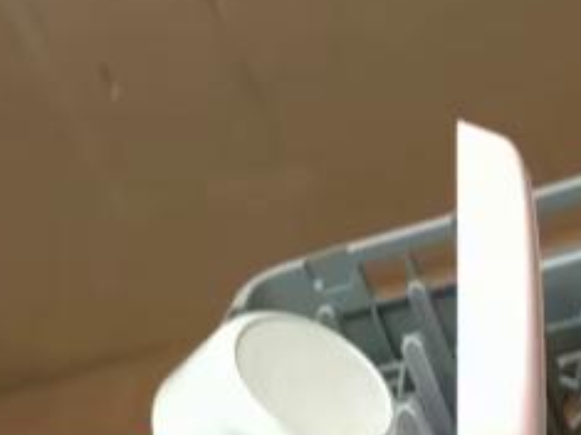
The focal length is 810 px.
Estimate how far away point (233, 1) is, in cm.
56.3
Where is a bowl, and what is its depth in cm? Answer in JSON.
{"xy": [280, 418], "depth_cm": 33.4}
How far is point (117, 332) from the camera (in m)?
0.715
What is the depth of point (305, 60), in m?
0.578
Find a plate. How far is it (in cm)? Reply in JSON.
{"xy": [495, 394], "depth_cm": 19.8}
